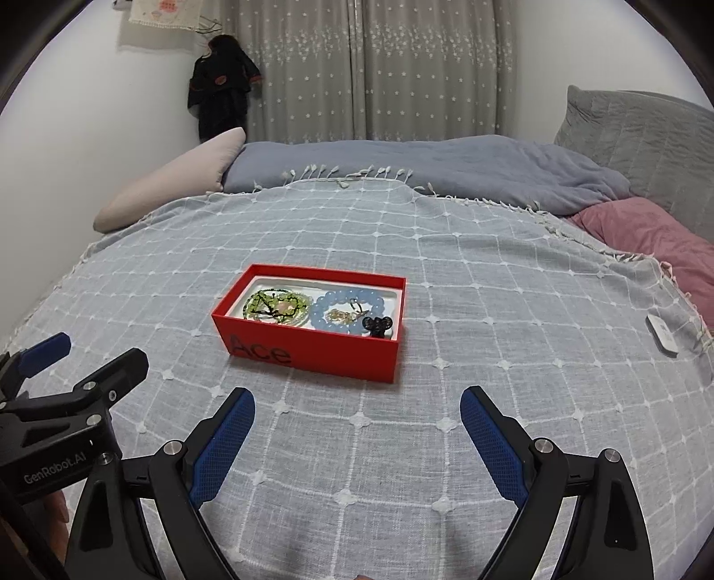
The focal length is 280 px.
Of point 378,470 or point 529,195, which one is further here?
point 529,195

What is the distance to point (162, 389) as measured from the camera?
9.20 inches

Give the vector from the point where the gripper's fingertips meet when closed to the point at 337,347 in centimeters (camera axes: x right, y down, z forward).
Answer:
(-1.9, -0.9, 10.0)

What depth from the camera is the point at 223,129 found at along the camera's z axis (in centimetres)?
170.2

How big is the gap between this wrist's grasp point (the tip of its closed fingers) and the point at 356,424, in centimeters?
10.4

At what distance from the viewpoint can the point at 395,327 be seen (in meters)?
0.245

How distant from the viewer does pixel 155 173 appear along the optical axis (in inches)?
28.49

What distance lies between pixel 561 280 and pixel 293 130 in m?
2.315

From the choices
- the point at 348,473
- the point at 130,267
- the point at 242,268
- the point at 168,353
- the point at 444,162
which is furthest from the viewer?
the point at 444,162

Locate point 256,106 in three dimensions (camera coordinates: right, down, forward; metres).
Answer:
(-0.883, -1.806, 1.765)

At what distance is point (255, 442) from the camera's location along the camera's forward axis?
7.96 inches

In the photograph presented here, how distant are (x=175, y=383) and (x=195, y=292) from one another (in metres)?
0.172

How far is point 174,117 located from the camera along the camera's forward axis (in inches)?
52.41

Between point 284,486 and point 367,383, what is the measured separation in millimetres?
120

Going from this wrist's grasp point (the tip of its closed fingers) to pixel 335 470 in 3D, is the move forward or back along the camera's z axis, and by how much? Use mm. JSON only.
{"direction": "forward", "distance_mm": 57}

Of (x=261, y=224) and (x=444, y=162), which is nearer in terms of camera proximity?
(x=261, y=224)

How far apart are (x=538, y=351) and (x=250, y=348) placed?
313 millimetres

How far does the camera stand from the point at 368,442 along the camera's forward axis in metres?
0.204

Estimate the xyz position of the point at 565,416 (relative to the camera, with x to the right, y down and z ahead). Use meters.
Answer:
(0.201, 0.099, 0.199)

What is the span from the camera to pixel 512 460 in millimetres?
66

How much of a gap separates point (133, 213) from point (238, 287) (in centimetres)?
80.0

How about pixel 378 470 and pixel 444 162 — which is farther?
pixel 444 162

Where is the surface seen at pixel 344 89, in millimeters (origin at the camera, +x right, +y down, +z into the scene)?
(-112, -1771, 1632)

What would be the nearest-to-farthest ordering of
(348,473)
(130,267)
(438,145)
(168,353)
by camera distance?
(348,473) → (168,353) → (130,267) → (438,145)

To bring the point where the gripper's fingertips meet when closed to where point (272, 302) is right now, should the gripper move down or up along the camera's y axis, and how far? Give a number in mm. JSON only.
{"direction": "up", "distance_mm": 49}

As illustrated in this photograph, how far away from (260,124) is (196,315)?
7.762ft

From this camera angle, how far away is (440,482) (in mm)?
173
